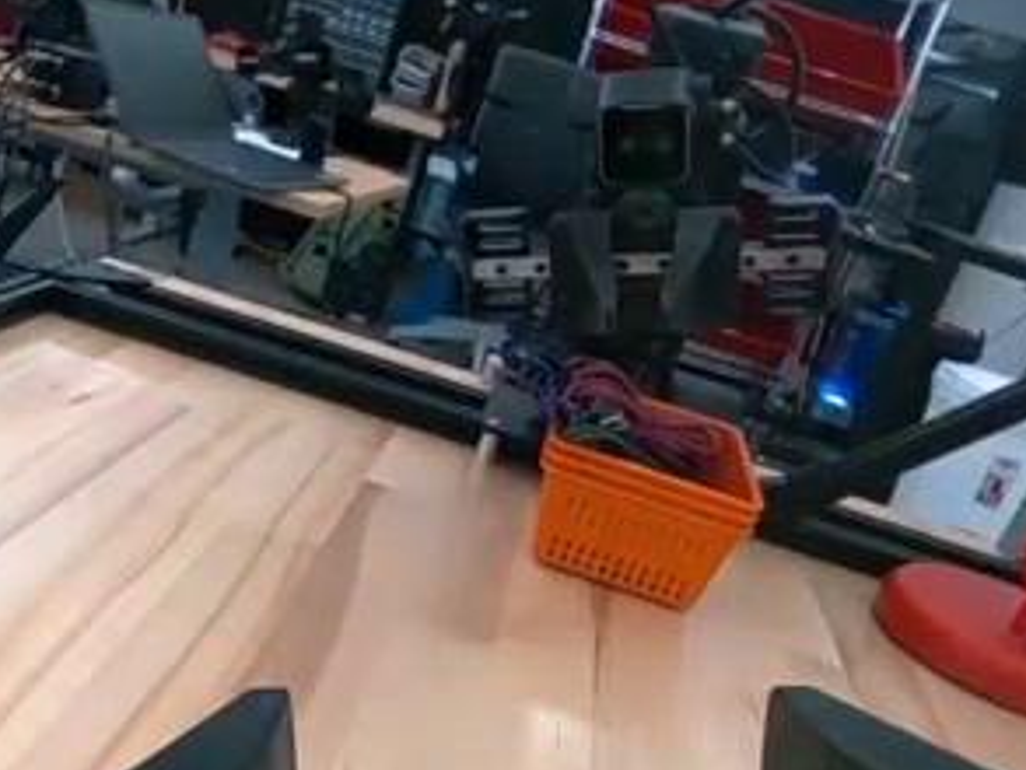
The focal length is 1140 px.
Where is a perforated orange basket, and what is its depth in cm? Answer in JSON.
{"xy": [642, 526], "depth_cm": 58.1}
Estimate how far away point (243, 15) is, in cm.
474.6
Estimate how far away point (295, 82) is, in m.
2.42
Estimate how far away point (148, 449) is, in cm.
59.7
